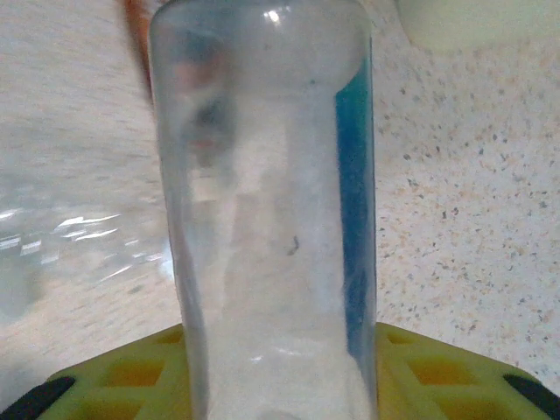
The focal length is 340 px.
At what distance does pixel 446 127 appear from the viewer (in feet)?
0.649

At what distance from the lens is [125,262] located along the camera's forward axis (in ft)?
0.736

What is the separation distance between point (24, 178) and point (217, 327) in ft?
0.824

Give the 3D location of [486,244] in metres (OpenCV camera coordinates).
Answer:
(0.115, 0.017, 0.190)

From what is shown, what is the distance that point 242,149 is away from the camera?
65 mm

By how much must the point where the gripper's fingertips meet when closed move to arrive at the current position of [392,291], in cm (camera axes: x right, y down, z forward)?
(6.3, 1.0, 10.4)

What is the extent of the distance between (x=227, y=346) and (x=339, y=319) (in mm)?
21

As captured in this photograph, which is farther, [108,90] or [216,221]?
[108,90]

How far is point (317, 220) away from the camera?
0.212ft

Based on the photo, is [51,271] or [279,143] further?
[51,271]

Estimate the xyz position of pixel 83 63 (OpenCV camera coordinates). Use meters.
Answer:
(-0.140, -0.106, 0.240)

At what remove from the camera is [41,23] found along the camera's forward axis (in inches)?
9.76

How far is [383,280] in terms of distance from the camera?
0.649 feet

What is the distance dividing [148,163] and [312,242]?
0.192 meters

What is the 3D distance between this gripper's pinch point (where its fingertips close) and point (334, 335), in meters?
0.033

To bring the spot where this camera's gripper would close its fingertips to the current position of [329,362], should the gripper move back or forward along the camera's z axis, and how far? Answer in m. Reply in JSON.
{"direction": "back", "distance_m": 0.030}

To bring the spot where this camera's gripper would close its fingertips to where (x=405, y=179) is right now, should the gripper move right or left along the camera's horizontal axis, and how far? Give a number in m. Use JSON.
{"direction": "right", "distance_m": 0.071}

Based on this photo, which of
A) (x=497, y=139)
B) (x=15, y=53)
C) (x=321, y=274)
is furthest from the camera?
(x=15, y=53)

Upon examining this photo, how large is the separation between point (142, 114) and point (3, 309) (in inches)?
5.82

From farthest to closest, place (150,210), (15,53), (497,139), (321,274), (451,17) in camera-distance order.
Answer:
(15,53)
(150,210)
(497,139)
(451,17)
(321,274)

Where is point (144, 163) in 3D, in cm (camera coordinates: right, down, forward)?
(-9.1, -3.3, 22.7)

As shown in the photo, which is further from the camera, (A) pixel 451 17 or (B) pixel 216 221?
(A) pixel 451 17

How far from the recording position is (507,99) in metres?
0.193

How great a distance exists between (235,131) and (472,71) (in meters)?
0.191

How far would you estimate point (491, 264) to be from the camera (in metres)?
0.189

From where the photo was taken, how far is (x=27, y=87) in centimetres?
24.6

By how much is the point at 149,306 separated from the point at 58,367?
0.078m
